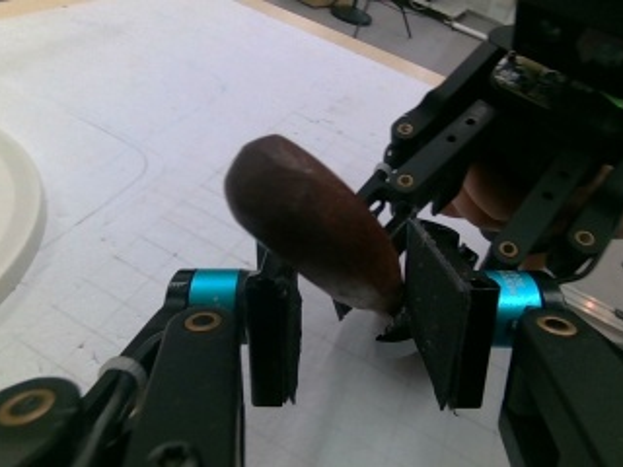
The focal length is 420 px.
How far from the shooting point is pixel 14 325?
18.7 centimetres

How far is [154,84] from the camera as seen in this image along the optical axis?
0.355 meters

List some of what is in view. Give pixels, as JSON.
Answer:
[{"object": "handle", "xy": [308, 224]}]

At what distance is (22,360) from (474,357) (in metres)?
0.187

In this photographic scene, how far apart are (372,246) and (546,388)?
3.4 centimetres

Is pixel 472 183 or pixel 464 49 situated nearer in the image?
pixel 472 183

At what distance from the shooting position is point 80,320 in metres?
0.197

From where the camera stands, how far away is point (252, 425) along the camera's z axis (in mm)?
182

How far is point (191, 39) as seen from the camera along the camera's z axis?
0.433 meters

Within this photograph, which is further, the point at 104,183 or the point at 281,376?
the point at 104,183

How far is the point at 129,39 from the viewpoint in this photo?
1.315 feet

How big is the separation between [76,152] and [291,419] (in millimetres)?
216

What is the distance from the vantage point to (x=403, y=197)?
0.143 m

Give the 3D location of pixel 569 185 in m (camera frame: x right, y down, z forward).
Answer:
(0.082, -0.015, 0.134)

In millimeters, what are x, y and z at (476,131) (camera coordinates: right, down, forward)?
(57, -36, 147)

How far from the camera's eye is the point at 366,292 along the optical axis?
0.081m

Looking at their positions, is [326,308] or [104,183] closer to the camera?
[326,308]

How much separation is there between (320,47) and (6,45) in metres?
0.310
